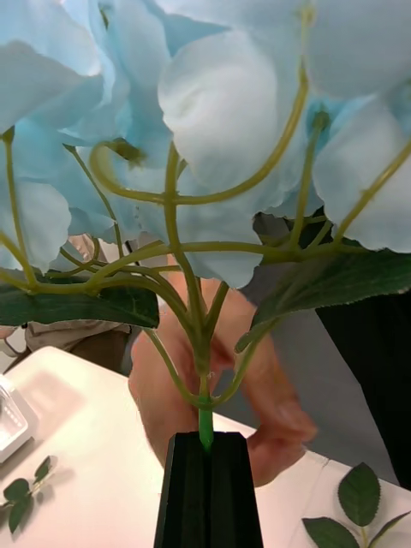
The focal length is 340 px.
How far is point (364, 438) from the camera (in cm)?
112.6
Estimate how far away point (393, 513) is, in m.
0.327
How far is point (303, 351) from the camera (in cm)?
159.5
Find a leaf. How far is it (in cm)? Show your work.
Pixel: (360, 493)
Edges: (345, 511), (377, 479)
Apparent size = √((377 − 345)² + (511 − 479)²) = 45 px
True size ≈ 4.8 cm
Distance from the camera = focal length × true size / apparent size = 340 × 4.8 / 45 = 36.3 cm
